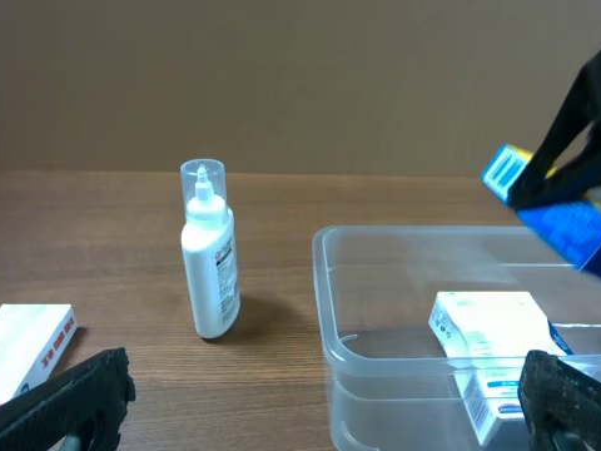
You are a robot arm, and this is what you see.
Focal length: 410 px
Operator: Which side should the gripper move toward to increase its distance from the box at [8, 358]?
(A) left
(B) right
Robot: (B) right
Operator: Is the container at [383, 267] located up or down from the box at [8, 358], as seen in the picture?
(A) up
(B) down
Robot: (A) up
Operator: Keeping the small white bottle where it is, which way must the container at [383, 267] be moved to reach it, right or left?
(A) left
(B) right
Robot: (A) left
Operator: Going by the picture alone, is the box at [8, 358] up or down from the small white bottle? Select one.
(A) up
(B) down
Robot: (B) down
